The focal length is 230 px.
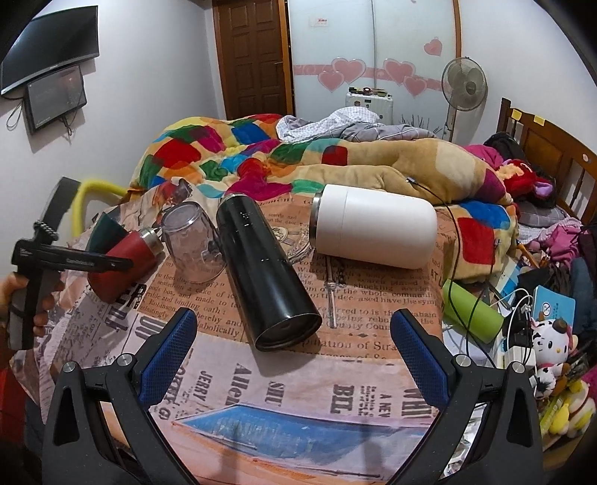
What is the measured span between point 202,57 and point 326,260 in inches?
111.99

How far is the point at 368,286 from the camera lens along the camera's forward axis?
0.823ft

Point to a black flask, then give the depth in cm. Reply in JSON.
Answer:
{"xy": [267, 272], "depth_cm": 20.3}

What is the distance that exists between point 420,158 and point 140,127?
182.1 cm

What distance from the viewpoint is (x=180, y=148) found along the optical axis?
684 mm

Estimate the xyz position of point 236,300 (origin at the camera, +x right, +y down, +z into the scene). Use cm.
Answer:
(-6.3, 6.2, 25.6)

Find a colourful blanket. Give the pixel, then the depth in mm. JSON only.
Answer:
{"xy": [261, 157], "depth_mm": 710}

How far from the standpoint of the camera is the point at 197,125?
2.617 feet

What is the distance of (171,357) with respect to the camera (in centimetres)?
8.0

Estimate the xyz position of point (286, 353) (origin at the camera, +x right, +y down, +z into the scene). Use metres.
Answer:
(-0.005, 0.103, 0.207)

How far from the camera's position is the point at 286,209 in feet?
1.597

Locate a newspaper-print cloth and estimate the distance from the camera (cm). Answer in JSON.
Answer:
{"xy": [299, 392], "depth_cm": 17.9}

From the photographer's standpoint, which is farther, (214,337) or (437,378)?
(214,337)

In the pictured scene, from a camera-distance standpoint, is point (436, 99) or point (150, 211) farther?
point (436, 99)

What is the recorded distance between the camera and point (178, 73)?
1.548m

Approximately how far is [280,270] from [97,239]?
0.326m

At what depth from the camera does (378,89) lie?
1402mm

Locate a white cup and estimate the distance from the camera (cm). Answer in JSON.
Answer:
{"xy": [373, 231], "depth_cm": 22.3}

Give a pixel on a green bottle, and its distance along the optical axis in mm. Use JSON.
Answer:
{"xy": [474, 310], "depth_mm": 318}

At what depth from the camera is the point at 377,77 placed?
1460 mm

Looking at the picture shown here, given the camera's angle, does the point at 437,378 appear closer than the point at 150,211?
Yes

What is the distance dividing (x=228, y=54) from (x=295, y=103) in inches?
48.88
